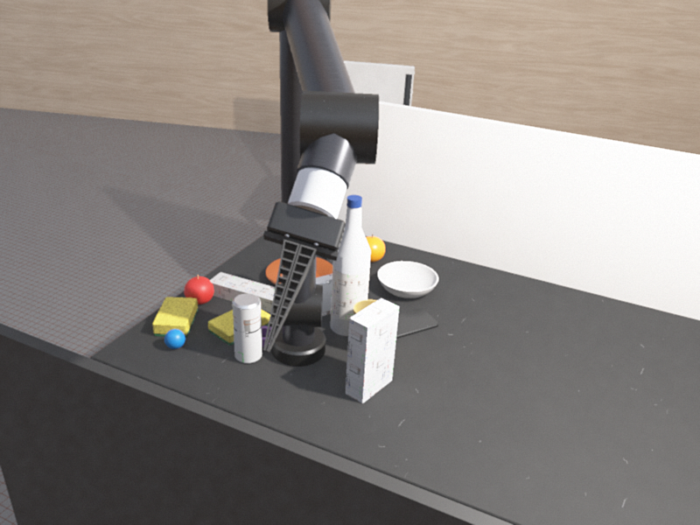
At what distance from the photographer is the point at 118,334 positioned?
7.870 ft

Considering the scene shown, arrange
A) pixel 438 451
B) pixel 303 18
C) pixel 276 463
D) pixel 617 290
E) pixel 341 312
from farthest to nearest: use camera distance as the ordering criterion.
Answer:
pixel 617 290 > pixel 341 312 > pixel 438 451 > pixel 303 18 > pixel 276 463

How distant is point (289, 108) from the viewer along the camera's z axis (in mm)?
1035

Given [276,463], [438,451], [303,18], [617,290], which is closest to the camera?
[276,463]

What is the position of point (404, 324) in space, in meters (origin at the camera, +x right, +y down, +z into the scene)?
(0.119, 0.134, 1.416)

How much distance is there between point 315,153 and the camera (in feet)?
2.434

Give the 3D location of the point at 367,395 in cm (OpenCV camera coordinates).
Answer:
(3.1, 24.3, 119.7)

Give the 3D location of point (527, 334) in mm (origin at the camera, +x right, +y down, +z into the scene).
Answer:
(385, 157, 1416)

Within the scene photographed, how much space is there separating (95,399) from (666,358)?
3.647 feet

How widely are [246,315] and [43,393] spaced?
1.223 ft

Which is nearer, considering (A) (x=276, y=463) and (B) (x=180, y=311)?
(A) (x=276, y=463)

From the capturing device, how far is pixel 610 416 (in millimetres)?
1194

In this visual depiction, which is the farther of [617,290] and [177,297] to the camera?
[617,290]

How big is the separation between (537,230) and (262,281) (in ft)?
2.280

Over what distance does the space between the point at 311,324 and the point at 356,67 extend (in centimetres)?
175.3

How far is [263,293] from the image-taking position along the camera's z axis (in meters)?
1.449

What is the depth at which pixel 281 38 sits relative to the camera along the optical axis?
99.2 cm

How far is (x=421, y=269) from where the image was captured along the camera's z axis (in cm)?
158.9

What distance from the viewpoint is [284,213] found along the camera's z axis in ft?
2.393

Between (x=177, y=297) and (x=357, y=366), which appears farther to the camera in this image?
(x=177, y=297)

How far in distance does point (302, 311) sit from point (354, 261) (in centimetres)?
15.1

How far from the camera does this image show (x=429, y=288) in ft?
4.892

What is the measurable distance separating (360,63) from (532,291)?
1.510 metres
